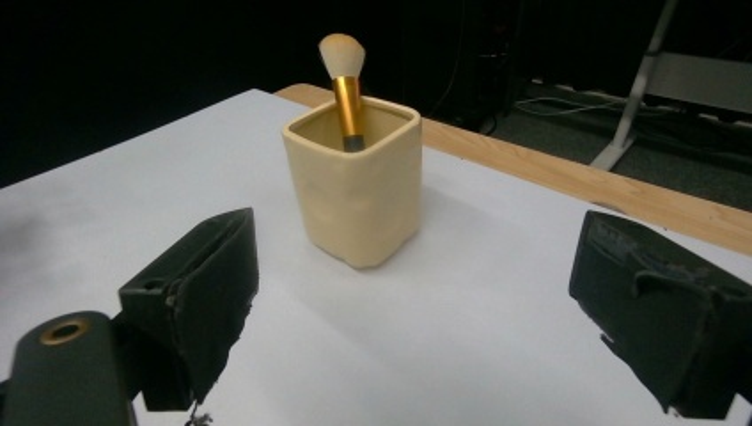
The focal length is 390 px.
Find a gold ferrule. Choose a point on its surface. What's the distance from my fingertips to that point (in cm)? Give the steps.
Where the fingertips would meet: pixel (405, 235), depth: about 11.2 cm
Gold ferrule: pixel (346, 84), depth: about 29.6 cm
Forward = object depth - fingertip depth = 29.6 - 11.2 = 18.4 cm
Right of the fingertips: about -3.1 cm
Down from the fingertips: about -10.5 cm
Straight-line distance = sqrt(forward^2 + right^2 + down^2) = sqrt(18.4^2 + (-3.1)^2 + (-10.5)^2) = 21.4 cm
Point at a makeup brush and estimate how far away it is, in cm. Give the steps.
Position in the image: (343, 54)
Opposite edges: (338, 34), (363, 134)
Apparent size = sqrt((363 - 338)^2 + (134 - 34)^2) = 103 px
True size: about 7.6 cm
Depth = focal length * true size / apparent size = 390 * 7.6 / 103 = 28.8 cm
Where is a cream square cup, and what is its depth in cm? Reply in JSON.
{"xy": [355, 187], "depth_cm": 25.4}
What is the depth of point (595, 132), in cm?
169.8
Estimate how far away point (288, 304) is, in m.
0.293
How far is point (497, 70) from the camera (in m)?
1.711
